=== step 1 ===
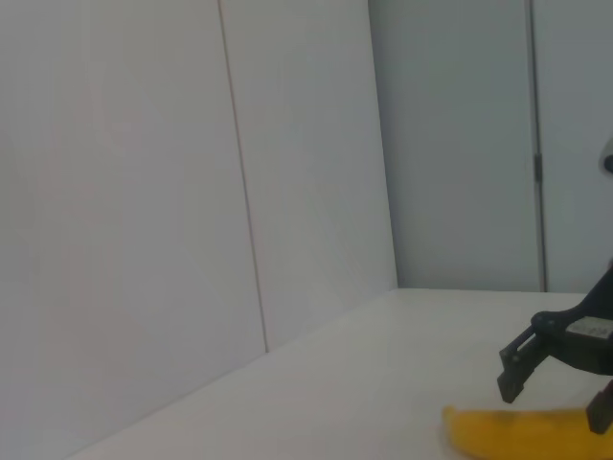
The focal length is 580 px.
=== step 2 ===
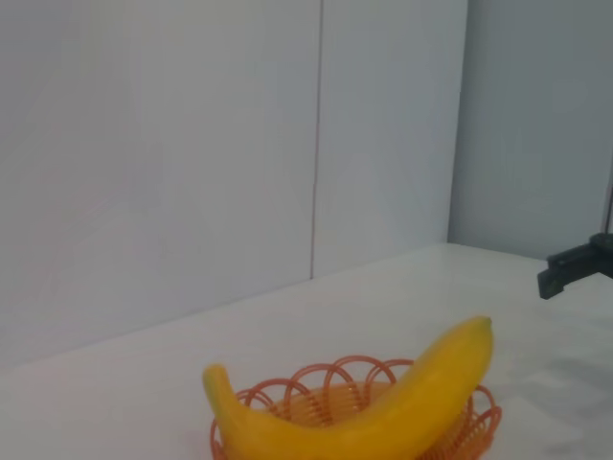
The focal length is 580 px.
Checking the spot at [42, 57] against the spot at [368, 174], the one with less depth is the spot at [42, 57].
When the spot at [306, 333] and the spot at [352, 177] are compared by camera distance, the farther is the spot at [352, 177].
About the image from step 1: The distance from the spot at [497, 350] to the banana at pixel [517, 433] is 0.239 metres.
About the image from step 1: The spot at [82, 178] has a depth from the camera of 0.543 metres.
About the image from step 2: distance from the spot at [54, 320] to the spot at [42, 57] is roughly 0.219 metres
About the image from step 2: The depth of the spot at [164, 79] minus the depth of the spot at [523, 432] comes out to 0.125 metres.
